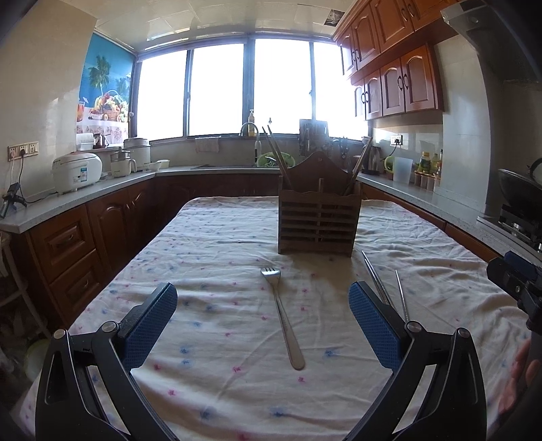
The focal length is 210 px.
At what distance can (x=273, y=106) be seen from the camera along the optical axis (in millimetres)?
1867

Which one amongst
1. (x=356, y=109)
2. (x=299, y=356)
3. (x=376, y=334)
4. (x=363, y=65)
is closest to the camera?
(x=376, y=334)

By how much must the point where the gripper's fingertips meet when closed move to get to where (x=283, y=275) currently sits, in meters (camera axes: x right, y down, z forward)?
(0.035, 0.045, 0.180)

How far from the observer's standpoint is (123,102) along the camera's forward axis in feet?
5.28

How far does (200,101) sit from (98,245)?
68.93 inches

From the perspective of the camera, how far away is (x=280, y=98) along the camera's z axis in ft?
6.04

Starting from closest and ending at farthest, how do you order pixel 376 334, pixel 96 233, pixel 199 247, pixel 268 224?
pixel 376 334 → pixel 199 247 → pixel 268 224 → pixel 96 233

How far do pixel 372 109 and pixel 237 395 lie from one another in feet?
6.20

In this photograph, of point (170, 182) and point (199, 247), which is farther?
point (170, 182)

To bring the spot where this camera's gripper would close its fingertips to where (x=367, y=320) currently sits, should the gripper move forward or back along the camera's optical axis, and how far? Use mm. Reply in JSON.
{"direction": "back", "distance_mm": 48}

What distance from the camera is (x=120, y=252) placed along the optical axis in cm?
99.1

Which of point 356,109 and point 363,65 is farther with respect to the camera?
point 356,109

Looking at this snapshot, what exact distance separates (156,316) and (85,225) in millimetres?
991

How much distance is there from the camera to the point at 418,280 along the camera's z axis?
0.884 feet

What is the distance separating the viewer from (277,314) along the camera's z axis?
0.23 meters

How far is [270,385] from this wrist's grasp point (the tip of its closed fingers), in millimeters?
106

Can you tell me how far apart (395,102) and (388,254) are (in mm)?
1289

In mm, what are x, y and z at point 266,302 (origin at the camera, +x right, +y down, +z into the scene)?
(8, 100, 252)

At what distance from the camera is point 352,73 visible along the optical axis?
53.03 inches

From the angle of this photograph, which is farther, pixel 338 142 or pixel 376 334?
pixel 338 142

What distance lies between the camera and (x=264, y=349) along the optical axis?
0.590 ft

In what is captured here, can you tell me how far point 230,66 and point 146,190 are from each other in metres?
1.56

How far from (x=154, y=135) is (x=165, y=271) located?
7.243 feet

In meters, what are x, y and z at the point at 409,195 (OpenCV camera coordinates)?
(0.615, -0.113, 0.701)

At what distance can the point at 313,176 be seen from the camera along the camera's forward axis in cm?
38.5

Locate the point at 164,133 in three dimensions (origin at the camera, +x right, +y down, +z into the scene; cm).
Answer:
(-104.3, -96.9, 196.2)

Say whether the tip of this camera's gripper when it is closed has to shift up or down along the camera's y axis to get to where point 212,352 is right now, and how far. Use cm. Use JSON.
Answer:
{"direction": "down", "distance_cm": 9.2}
